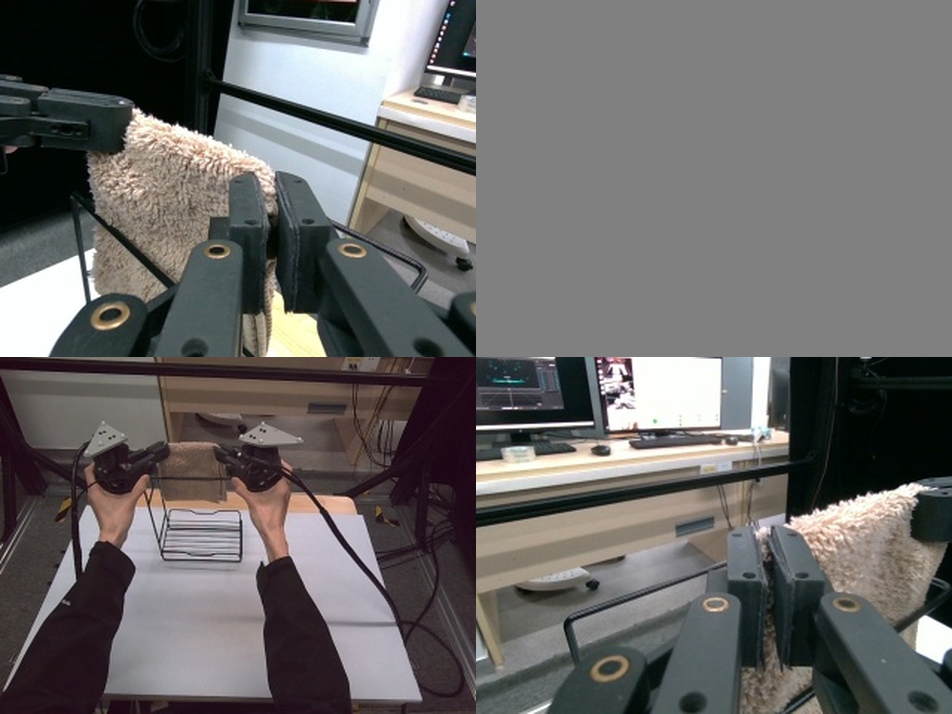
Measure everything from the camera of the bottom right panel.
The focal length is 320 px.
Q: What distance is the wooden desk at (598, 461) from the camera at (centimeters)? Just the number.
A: 122.3
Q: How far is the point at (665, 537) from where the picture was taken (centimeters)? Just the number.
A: 150.2
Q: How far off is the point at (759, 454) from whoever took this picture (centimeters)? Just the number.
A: 157.4
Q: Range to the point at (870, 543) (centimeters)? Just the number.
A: 14.9
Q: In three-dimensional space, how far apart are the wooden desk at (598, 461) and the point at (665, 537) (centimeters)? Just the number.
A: 44.9
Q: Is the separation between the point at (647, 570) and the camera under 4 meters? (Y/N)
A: Y
